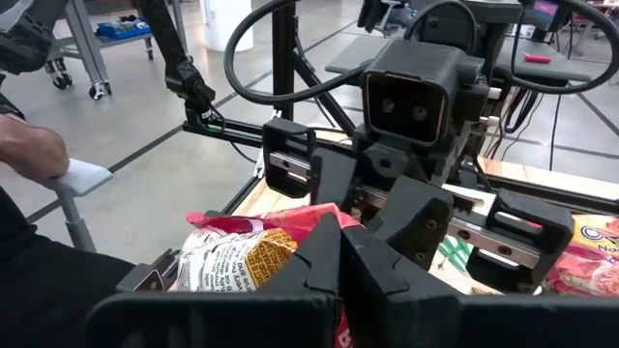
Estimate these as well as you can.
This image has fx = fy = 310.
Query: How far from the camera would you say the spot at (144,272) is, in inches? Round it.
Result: 16 in from the camera.
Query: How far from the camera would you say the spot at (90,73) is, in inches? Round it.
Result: 121 in from the camera.
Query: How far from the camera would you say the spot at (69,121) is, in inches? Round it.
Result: 106 in from the camera.
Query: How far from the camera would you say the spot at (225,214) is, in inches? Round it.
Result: 22 in from the camera.
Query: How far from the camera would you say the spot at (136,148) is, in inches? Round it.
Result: 95 in from the camera.
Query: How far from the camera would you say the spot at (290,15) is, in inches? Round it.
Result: 23 in from the camera.
